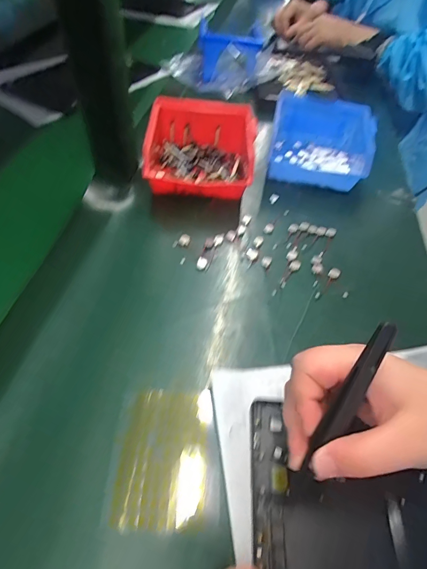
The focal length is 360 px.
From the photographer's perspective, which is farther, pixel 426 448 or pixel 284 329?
pixel 284 329

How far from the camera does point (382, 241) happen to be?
42.1cm

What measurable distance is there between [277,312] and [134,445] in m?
0.17

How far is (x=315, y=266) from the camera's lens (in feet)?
1.24

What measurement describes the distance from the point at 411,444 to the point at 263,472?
3.89 inches

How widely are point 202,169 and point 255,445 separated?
1.107 ft

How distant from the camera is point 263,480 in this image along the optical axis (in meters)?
0.24

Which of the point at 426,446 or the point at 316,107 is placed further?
the point at 316,107

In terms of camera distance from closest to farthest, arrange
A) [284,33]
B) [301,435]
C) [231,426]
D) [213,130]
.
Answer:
[301,435], [231,426], [213,130], [284,33]

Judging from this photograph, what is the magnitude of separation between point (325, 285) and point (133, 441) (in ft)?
0.75

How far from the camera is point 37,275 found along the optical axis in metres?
0.35

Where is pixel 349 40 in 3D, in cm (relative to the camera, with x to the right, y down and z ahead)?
(27.9, -50.1, 75.2)

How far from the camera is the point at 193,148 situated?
1.554 ft

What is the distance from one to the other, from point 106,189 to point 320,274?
0.843 ft

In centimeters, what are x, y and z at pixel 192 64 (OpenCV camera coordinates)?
(-4.0, -42.3, 70.2)

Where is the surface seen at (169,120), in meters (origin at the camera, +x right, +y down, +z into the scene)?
(-0.056, -0.209, 0.464)

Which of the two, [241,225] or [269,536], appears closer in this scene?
[269,536]

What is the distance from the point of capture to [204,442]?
0.25 metres

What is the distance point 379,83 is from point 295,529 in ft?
2.44

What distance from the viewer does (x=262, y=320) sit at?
330mm

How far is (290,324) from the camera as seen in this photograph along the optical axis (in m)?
0.33

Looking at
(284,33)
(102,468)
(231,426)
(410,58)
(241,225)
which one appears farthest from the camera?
(284,33)

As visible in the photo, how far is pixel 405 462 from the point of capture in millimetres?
182
